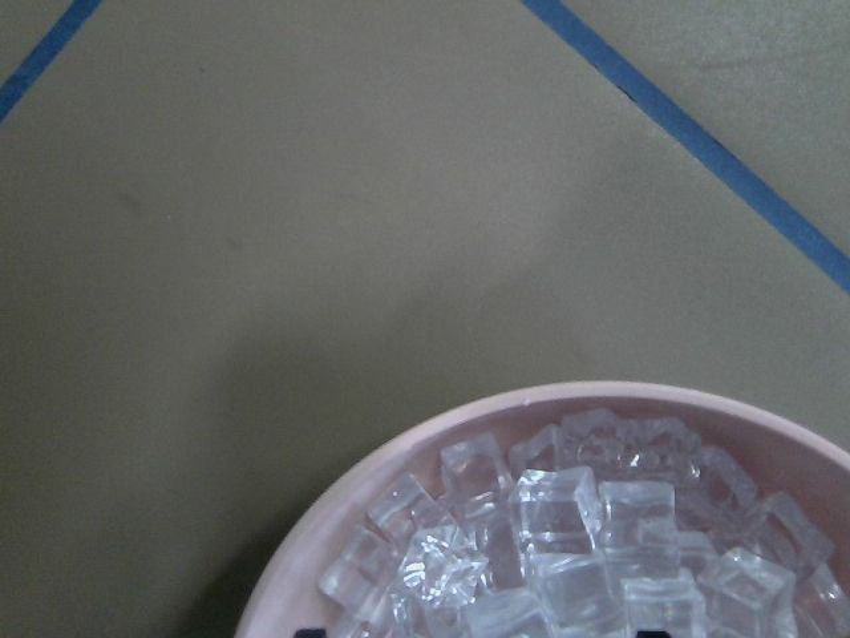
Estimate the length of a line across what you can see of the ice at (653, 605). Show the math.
Physical size ≈ 2.5 cm
Endpoints: (625, 608), (704, 602)
Apparent size = √((704 - 625)² + (608 - 602)²) = 79 px
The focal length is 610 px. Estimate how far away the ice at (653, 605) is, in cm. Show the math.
Distance = focal length · physical size / apparent size = 610 · 2.5 / 79 = 19.3 cm
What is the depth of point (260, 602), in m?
0.159
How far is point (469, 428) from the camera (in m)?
0.206
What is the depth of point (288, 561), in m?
0.161
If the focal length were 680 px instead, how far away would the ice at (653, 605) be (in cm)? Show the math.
Distance = focal length · physical size / apparent size = 680 · 2.5 / 79 = 21.5 cm
